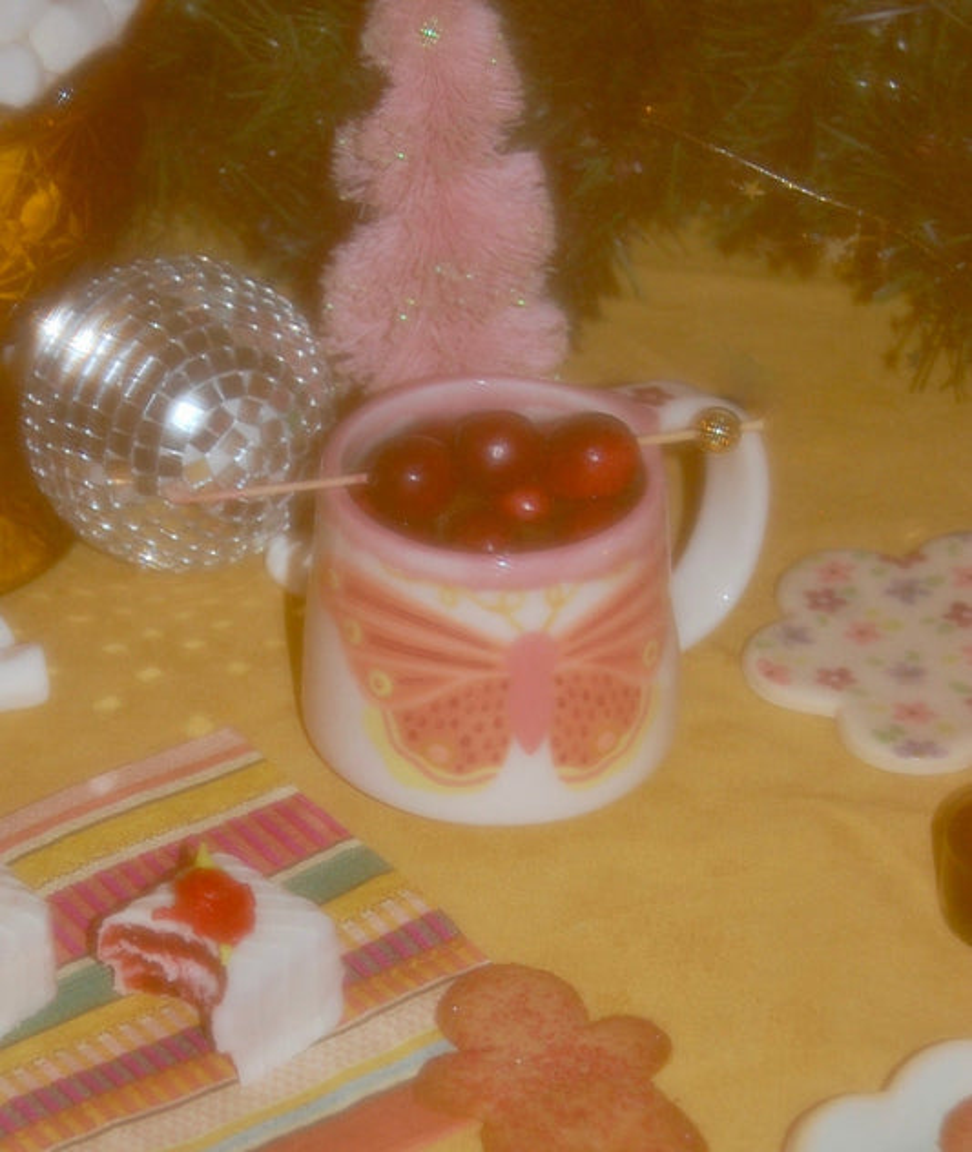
What's the distance from my viewpoint to the white ceramic mug? Answer: Roughly 627 mm
What's the distance from my viewpoint to the silver disco ball ornament at (172, 409)? Answer: Roughly 703 mm
What's the distance from my viewpoint to the slice of cake at (232, 959)? Answer: Roughly 586 mm
